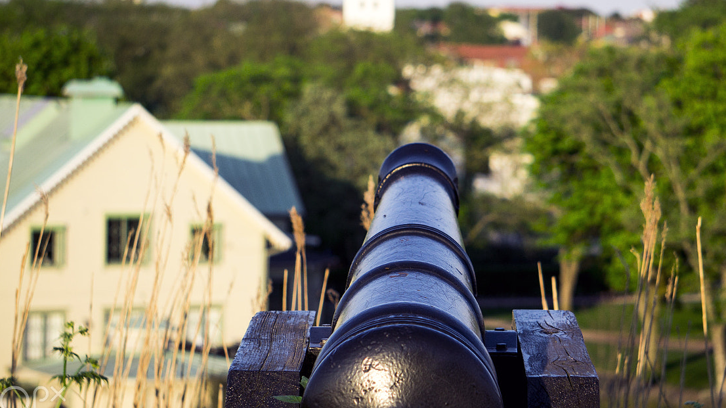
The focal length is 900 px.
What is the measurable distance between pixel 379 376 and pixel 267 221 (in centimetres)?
1580

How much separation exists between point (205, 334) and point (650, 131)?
20382mm

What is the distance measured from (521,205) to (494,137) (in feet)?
15.3

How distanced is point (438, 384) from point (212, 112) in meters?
35.7

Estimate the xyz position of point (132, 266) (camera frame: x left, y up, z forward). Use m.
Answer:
(0.85, -0.23, 3.44)

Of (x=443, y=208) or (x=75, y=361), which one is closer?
(x=443, y=208)

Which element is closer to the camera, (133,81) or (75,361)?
(75,361)

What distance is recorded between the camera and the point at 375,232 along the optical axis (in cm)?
255

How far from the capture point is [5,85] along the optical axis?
32.7 m

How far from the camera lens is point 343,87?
1713 inches

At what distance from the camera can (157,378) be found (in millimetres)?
3065

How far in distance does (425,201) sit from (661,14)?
175 feet

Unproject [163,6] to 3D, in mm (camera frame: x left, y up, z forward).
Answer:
(11884, 11796, 54943)

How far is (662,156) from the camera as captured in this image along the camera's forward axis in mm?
21640

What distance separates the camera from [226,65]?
4849cm

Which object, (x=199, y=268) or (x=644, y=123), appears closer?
(x=199, y=268)

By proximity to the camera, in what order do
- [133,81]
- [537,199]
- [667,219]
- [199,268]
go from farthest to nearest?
[133,81]
[537,199]
[667,219]
[199,268]

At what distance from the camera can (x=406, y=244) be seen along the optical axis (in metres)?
2.33

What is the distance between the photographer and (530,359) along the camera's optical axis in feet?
7.76

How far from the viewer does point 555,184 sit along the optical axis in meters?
26.4

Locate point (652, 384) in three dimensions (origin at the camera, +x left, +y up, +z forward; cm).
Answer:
(-101, -63, 311)

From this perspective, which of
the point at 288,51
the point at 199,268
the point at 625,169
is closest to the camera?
the point at 199,268

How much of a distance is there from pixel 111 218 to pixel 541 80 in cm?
4252
